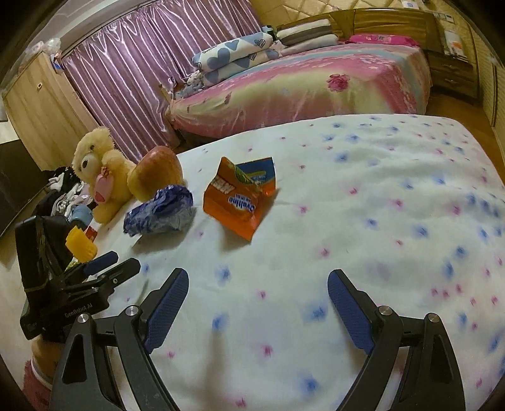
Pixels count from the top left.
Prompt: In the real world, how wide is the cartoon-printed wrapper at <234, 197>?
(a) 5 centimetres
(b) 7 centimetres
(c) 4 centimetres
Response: a

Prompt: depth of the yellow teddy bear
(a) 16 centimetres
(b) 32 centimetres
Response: b

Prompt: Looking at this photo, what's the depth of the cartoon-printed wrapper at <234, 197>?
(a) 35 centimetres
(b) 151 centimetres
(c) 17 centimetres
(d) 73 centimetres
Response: c

